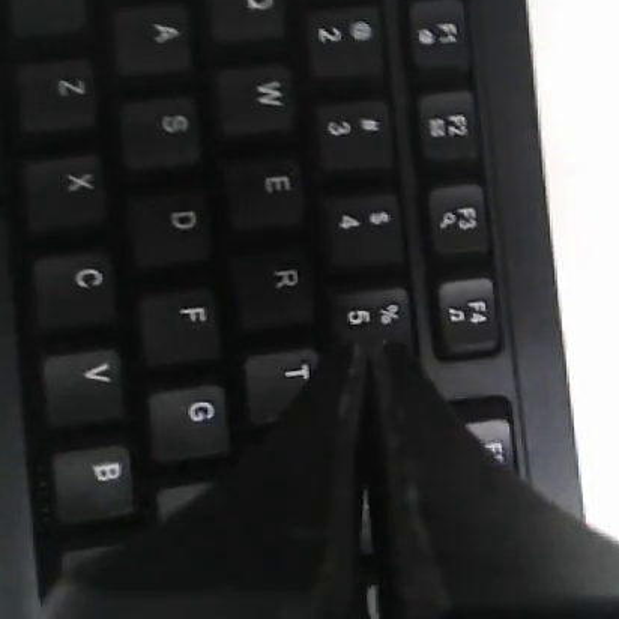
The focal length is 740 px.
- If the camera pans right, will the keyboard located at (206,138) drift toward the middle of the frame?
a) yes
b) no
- b
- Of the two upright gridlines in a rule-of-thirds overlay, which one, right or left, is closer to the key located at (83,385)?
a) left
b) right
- a
